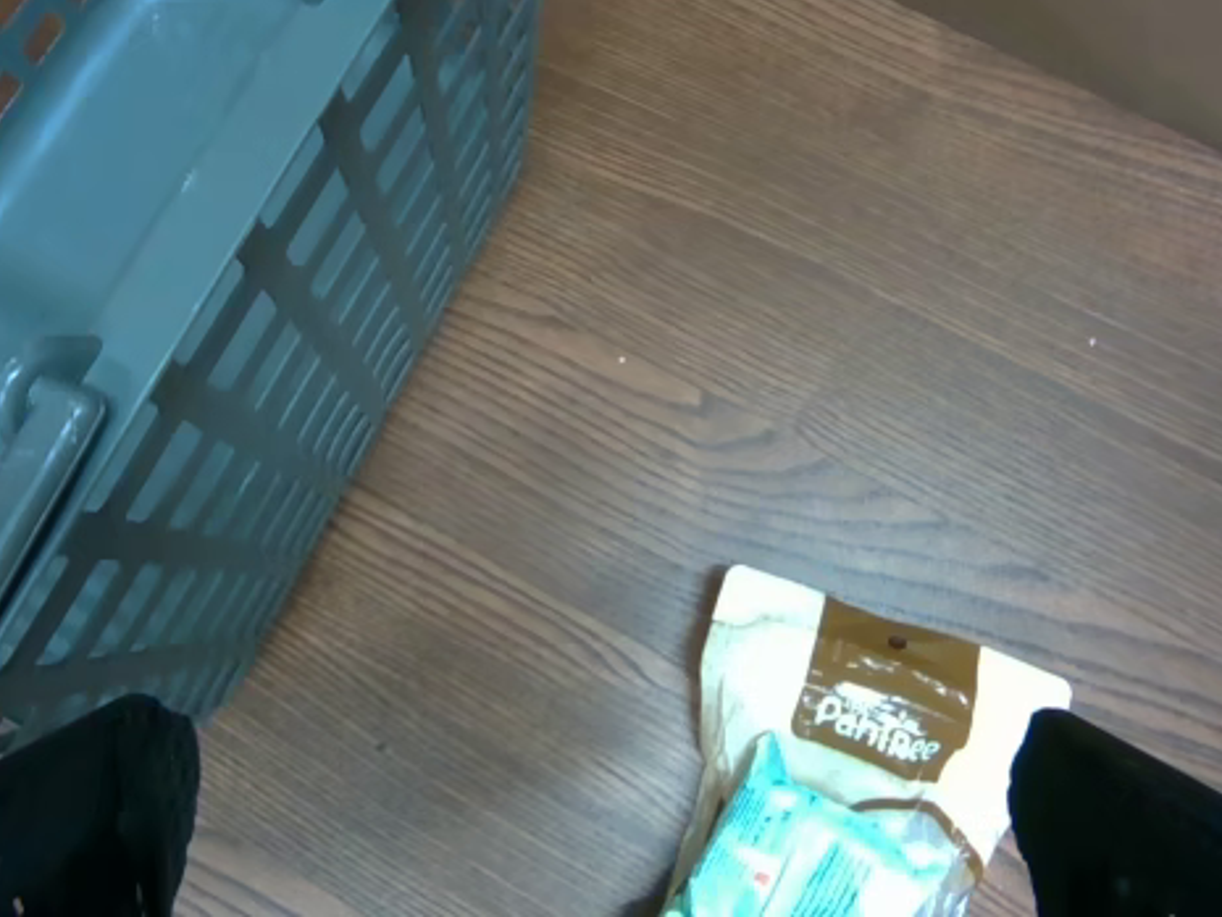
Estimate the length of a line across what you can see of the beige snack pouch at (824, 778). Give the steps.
Real size ~ 12.9 cm
Edges: (703, 739), (1000, 837)
Size in the image = sqrt((1000 - 703)**2 + (837 - 739)**2) = 313 px
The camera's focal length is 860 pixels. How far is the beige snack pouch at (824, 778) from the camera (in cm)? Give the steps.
Depth = focal length * real size / size in the image = 860 * 12.9 / 313 = 35.4 cm
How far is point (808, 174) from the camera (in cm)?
44.9
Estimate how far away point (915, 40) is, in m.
0.467
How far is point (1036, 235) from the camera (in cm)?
44.3
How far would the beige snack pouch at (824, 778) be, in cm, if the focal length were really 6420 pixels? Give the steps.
Depth = focal length * real size / size in the image = 6420 * 12.9 / 313 = 264.6 cm
